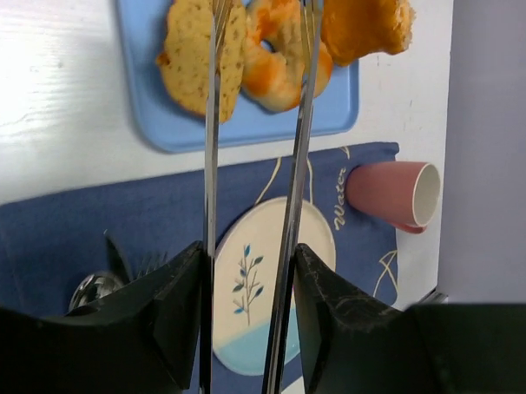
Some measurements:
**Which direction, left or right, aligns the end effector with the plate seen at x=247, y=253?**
Left

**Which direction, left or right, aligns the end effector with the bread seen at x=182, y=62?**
Left

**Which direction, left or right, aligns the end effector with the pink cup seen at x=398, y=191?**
Right

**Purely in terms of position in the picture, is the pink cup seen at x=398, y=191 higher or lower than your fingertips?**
Higher

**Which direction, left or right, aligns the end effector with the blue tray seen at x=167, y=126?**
Left

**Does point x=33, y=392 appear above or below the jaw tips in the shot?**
Below

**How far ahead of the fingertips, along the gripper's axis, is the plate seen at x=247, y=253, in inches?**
Around 4.5 inches

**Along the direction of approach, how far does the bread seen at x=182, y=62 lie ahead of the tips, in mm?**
Around 174 millimeters

